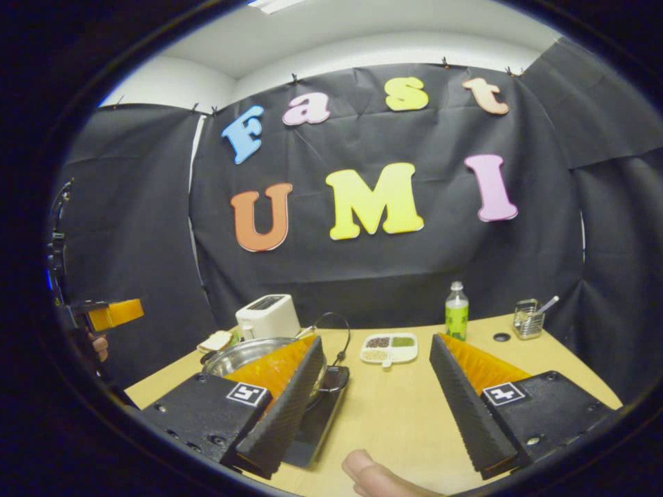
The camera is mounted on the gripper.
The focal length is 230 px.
I need to know which is nearer the camera, pixel <391, 147> or the cooktop seen at <327, 404>.
=> The cooktop seen at <327, 404>, I think.
I need to know which is nearer the camera, the sectioned dish seen at <387, 347> or the wooden table seen at <400, 407>.
=> The wooden table, I think.
I need to know which is nearer the camera, pixel <424, 283> or pixel <275, 166>.
=> Pixel <424, 283>, I think.
I need to know which is nearer the camera, pixel <230, 124> or pixel <378, 380>.
=> Pixel <378, 380>, I think.
I need to know which is nearer the camera, pixel <391, 212> or pixel <438, 386>.
=> Pixel <438, 386>, I think.
Report the point-to-point distance between the cooktop seen at <327, 404> and the sectioned dish seen at <387, 347>. Round it.
=> About 0.30 m, straight-line.
Give an estimate of the distance between the wooden table seen at <400, 407> and pixel <378, 380>. Round it.
=> Around 0.11 m, point to point.
